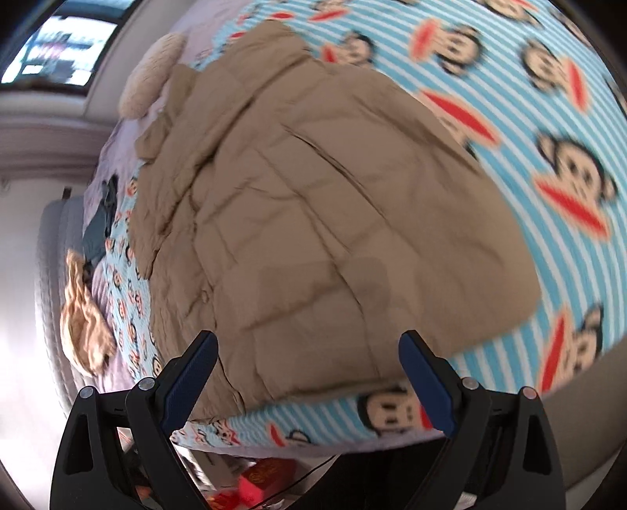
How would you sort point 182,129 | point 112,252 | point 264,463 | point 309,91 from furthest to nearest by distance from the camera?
point 264,463
point 112,252
point 182,129
point 309,91

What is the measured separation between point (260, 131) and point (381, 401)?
27.8 cm

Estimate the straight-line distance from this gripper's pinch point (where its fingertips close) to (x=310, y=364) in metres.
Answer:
0.051

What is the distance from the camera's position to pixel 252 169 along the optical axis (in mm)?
224

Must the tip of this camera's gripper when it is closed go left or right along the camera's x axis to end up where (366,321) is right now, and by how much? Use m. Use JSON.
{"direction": "right", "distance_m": 0.039}

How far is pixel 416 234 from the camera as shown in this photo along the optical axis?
0.467ft

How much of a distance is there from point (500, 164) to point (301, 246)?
170mm

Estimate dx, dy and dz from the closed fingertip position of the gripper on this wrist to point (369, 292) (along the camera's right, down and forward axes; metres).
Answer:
(0.041, -0.020, 0.030)

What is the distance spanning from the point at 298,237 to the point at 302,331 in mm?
73

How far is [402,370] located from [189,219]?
318 mm

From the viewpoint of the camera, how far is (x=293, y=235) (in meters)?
0.191

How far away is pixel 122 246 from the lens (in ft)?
2.057

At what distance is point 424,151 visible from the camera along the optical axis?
0.137m

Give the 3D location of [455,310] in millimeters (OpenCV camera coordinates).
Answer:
(89, 25, 123)

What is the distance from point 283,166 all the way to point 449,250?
0.495 feet

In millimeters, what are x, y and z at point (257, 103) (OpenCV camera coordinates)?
(-56, -186, 222)

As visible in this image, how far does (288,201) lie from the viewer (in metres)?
0.193

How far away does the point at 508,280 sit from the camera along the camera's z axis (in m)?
0.105

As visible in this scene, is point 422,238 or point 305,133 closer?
point 422,238

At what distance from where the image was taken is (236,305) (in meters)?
0.229

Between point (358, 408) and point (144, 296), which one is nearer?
point (358, 408)

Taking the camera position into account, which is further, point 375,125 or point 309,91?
point 309,91

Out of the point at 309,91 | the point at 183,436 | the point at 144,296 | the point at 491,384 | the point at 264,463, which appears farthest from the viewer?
the point at 264,463

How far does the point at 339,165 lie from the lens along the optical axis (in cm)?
17.1

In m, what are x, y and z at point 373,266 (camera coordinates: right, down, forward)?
(0.045, -0.001, 0.159)

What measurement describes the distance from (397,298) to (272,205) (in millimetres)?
128

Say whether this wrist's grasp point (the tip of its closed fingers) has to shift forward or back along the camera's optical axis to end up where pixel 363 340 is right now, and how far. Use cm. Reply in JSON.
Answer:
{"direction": "forward", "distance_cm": 2.6}
